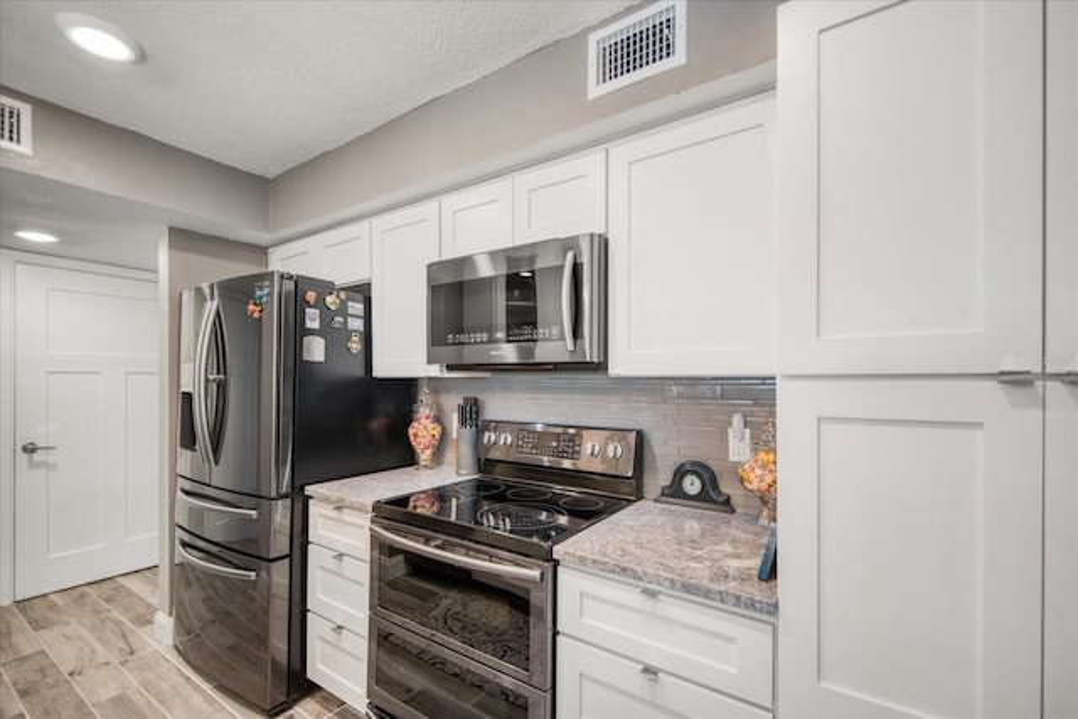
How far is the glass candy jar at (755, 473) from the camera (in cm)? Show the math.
Edge pixels: (767, 422), (767, 525)
Actual size ≈ 31.3 cm
Size in pixels = 525 − 422 = 103 px
Focal length ≈ 500 px
Depth = focal length × actual size / size in pixels = 500 × 31.3 / 103 = 151.9 cm
